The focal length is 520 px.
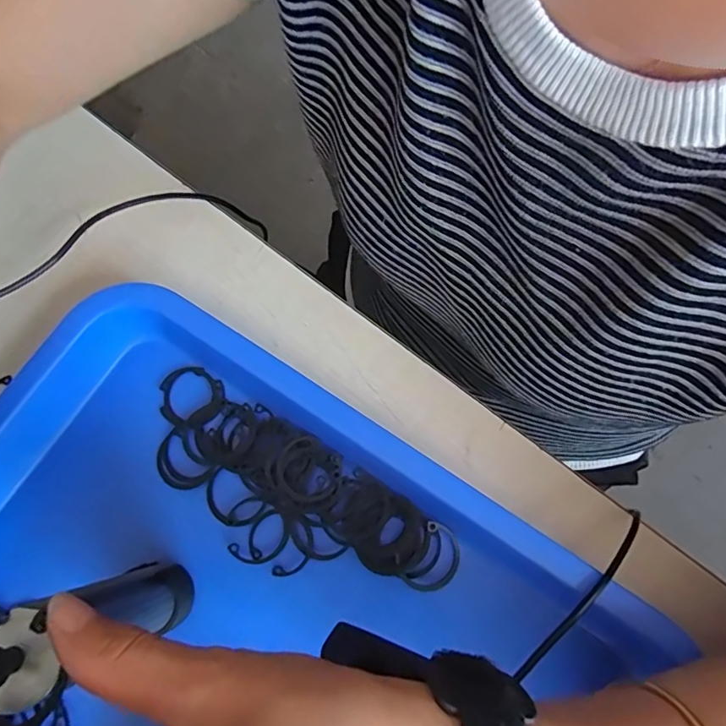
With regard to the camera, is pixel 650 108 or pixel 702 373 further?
pixel 702 373

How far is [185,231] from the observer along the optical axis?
1.126 feet

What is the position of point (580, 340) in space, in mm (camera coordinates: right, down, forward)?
(91, -9, 220)

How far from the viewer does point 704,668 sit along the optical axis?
0.22 meters

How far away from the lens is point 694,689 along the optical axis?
0.685ft

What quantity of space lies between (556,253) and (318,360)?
156 millimetres

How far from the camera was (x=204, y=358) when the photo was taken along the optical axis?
30.6cm

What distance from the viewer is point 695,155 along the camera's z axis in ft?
0.50

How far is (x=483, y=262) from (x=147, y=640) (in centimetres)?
19.8

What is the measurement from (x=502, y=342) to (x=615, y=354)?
56 millimetres

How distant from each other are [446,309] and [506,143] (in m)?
0.11

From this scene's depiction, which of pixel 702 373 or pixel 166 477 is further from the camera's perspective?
pixel 166 477

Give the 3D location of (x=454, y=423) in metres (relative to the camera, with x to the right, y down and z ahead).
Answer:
(0.054, 0.036, 0.306)

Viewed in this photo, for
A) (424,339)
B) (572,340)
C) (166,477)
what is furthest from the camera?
(424,339)

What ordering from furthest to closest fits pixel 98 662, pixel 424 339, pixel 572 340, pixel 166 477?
pixel 424 339 → pixel 166 477 → pixel 572 340 → pixel 98 662

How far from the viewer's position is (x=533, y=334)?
23.8 centimetres

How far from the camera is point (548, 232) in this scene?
203mm

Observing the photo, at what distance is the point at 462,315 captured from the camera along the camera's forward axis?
0.27 meters

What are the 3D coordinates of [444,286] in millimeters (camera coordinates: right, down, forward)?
(42, -39, 268)

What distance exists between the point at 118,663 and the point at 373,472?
168mm

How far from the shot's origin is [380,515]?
281 millimetres

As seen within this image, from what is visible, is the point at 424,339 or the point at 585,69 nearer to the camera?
the point at 585,69

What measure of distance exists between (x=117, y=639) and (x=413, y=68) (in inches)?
8.41
